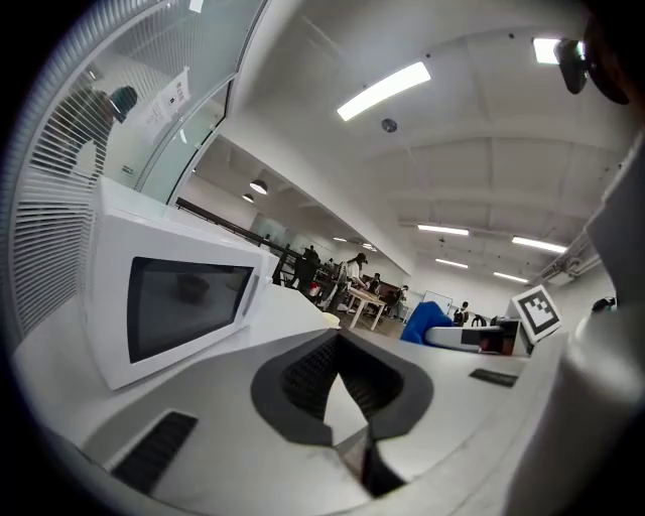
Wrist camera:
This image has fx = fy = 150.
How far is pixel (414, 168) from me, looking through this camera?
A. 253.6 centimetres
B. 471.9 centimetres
A.
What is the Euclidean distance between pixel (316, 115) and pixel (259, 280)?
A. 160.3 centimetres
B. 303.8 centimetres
B.
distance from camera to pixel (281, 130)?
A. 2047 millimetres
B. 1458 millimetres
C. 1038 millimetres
A.
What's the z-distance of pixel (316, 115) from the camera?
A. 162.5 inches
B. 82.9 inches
B.
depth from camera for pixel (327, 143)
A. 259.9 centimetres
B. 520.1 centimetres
A.
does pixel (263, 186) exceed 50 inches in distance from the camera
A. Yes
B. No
A.
